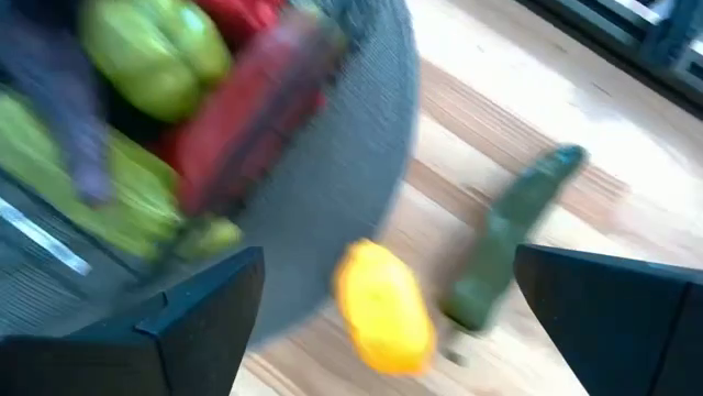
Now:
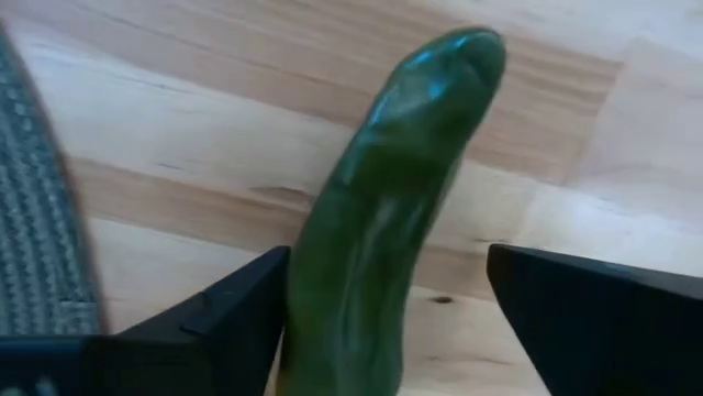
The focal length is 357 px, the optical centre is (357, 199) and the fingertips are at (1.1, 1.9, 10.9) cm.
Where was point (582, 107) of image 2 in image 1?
[610, 197]
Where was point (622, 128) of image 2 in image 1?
[628, 213]
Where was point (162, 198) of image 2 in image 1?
[429, 179]
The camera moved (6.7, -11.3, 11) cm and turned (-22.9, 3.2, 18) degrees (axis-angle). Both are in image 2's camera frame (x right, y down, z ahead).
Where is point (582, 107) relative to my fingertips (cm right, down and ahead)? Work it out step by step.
Same point in image 1: (610, 197)
Lens distortion: small
Without the rotation = (610, 197) rotated by (22.9, -3.2, -18) degrees = (575, -36)
Shift in y = -36 - 107 = -143 px
Pixels from centre = -36 - 199 = -235 px
Depth = (focal length * move down - pixels from centre * move ahead) / shift = (357 * (-11.3) - (-235) * 11) / (-143) = (-4034.1 - (-2585)) / (-143) = -1449.1 / (-143) = 10.1 cm
Right of the camera = (x - centre x) * depth / focal length = (582 - 357) * 10.1 / 357 = 6.4 cm
Down from the camera = (y - centre y) * depth / focal length = (107 - 199) * 10.1 / 357 = -2.6 cm
Offset = (right, down, depth) - fingertips = (6.4, -2.6, 10.1) - (1.1, 1.9, 10.9) = (5.3, -4.5, -0.8) cm
Between the fingers? no
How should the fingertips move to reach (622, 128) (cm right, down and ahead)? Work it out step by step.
Same point in image 1: (628, 213)
Lens distortion: small
Without the rotation = (628, 213) rotated by (22.9, -3.2, -18) degrees = (594, -22)
Shift in y = -22 - 128 = -150 px
Pixels from centre = -22 - 199 = -221 px
Depth = (focal length * move down - pixels from centre * move ahead) / shift = (357 * (-11.3) - (-221) * 11) / (-150) = (-4034.1 - (-2431)) / (-150) = -1603.1 / (-150) = 10.7 cm
Right of the camera = (x - centre x) * depth / focal length = (622 - 357) * 10.7 / 357 = 7.9 cm
Down from the camera = (y - centre y) * depth / focal length = (128 - 199) * 10.7 / 357 = -2.1 cm
Offset = (right, down, depth) - fingertips = (7.9, -2.1, 10.7) - (1.1, 1.9, 10.9) = (6.8, -4.0, -0.2) cm
Between the fingers? no
